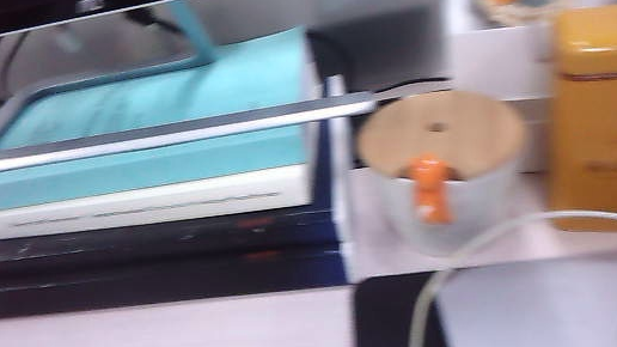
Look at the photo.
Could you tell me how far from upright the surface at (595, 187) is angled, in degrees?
1°
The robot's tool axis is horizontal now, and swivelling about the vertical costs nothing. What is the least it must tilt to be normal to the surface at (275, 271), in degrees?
8°
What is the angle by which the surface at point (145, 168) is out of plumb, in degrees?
4°
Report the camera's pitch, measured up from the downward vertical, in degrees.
55°
